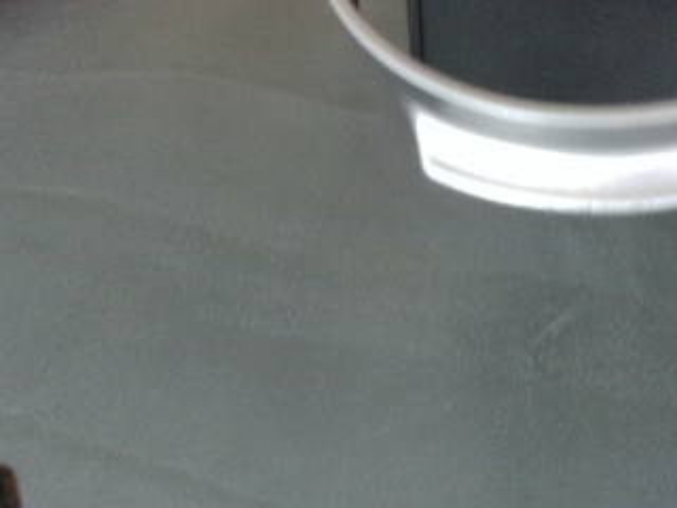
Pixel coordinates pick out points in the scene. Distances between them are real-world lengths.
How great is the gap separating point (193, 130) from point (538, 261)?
0.820ft

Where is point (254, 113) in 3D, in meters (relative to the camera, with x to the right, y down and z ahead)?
(-0.066, -0.098, 0.455)

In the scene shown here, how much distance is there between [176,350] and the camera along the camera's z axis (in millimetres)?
355

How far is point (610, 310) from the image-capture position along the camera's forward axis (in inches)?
12.84

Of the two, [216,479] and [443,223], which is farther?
[443,223]

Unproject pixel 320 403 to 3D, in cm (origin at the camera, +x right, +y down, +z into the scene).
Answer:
(-1.5, 7.6, 32.8)

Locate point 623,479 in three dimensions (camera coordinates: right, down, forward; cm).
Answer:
(11.8, 9.8, 28.2)

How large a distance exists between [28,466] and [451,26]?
0.940 feet

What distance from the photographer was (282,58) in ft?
1.600

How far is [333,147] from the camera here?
17.14 inches

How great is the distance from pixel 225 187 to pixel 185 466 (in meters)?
0.178

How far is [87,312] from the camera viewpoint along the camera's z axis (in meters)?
0.373

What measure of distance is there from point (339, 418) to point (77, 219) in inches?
8.64

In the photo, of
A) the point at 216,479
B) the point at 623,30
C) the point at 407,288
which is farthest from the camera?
the point at 407,288

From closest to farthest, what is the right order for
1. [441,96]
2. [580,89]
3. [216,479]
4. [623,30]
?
[441,96]
[623,30]
[580,89]
[216,479]

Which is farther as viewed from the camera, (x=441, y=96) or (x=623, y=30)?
(x=623, y=30)

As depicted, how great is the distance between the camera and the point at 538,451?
0.962 feet

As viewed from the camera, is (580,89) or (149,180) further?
(149,180)

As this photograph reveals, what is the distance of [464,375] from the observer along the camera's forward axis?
320 millimetres

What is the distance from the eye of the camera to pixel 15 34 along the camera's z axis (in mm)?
570

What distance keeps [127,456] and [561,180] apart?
0.901 ft

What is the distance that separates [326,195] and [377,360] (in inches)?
4.84

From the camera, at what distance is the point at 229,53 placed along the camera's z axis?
496mm
